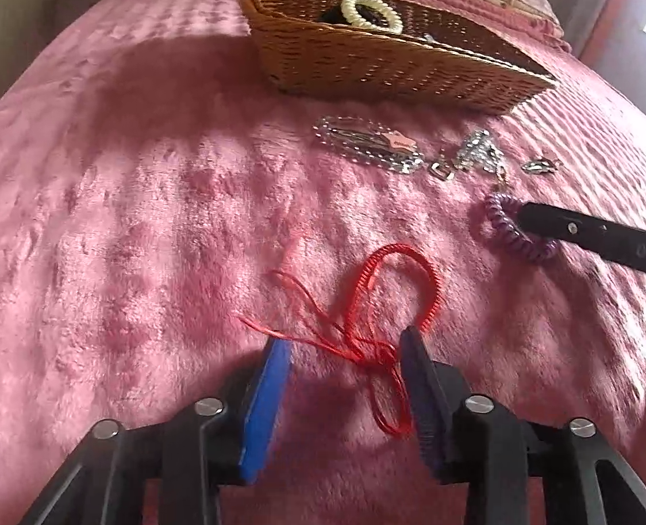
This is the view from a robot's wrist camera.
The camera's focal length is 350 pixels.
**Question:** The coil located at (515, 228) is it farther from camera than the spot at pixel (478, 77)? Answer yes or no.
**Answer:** no

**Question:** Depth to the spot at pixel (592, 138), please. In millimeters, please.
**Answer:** 353 millimeters

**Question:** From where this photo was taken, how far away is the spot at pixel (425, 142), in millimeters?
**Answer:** 228 millimeters

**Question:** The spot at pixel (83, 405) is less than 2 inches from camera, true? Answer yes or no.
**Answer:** no

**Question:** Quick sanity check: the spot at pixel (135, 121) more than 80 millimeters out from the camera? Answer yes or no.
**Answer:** yes

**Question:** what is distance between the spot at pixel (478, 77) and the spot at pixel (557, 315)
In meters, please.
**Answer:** 0.190 meters

